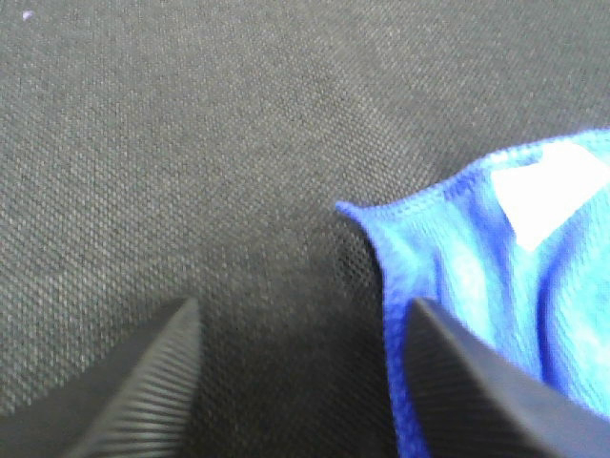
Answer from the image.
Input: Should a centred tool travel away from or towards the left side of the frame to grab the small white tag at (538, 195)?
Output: away from
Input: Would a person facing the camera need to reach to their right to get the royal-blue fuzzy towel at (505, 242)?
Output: no
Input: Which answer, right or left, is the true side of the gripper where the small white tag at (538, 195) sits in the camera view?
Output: right
